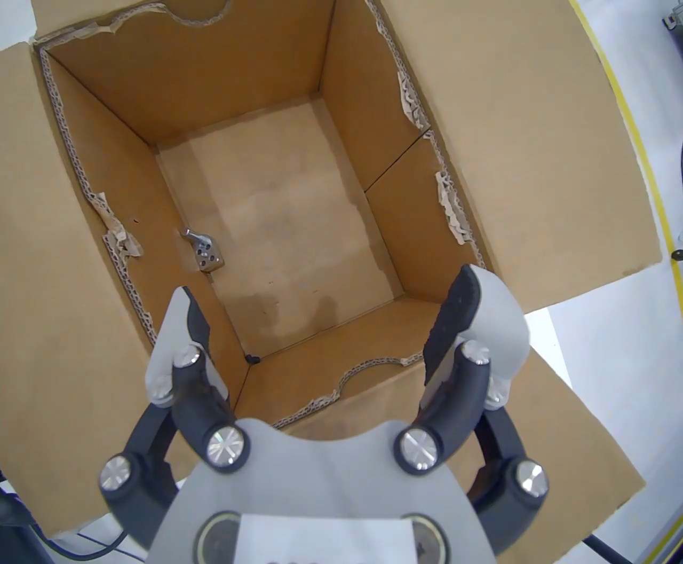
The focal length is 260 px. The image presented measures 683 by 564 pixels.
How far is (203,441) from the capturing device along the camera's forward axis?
2.39 inches

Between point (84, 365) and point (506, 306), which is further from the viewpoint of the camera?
point (84, 365)

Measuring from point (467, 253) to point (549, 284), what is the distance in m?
0.061

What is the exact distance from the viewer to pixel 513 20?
0.504 feet

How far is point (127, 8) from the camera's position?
0.149 meters

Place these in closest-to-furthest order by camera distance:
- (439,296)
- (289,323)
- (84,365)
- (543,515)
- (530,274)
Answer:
(543,515) < (84,365) < (530,274) < (439,296) < (289,323)

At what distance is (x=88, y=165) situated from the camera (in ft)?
0.511

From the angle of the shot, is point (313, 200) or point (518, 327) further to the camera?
point (313, 200)

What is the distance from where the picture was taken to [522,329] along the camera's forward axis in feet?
0.263

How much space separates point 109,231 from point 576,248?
1.028 feet

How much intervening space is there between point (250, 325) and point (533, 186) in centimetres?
30.5

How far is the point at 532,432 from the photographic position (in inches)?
5.41

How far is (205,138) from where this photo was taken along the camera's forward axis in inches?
11.77

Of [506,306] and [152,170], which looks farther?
[152,170]

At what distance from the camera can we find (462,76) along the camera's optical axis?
165 millimetres

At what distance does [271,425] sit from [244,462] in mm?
133

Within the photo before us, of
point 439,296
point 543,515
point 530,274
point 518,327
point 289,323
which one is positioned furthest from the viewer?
point 289,323

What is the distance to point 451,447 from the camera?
0.199 ft

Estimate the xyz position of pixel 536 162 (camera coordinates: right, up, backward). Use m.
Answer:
(0.140, 0.075, -0.163)

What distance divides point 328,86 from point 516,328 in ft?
1.055

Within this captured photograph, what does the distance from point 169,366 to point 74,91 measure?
8.70 inches

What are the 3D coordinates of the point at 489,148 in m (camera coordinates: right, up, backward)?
(0.109, 0.085, -0.168)

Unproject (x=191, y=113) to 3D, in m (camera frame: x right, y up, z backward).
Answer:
(-0.150, 0.171, -0.267)
